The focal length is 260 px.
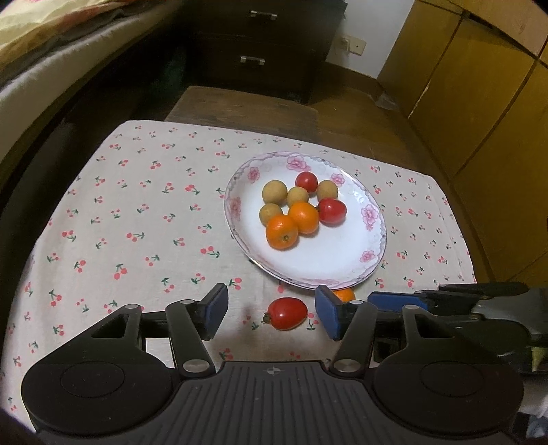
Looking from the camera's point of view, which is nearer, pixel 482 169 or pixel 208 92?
pixel 208 92

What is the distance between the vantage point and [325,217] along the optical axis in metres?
0.287

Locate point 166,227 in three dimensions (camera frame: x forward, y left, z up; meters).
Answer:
(0.254, 0.112, 0.004)

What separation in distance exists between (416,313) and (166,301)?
0.201 meters

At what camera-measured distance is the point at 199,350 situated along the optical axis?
0.228 ft

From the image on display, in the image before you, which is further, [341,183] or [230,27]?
[230,27]

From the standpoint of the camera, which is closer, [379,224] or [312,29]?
[379,224]

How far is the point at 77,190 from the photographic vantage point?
24.1cm

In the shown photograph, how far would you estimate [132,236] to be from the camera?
23.7 centimetres

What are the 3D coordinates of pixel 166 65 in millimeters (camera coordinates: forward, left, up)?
(656, 348, 542)

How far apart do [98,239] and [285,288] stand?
20.1cm

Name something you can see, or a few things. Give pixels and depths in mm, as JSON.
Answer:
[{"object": "cherry tomato", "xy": [287, 312], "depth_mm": 214}]

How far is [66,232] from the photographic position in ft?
0.693

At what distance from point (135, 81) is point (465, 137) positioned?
1027mm

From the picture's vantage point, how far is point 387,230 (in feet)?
1.078

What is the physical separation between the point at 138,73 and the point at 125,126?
0.872 feet

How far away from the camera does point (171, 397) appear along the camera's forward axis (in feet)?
0.159

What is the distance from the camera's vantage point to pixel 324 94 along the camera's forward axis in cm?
113.9
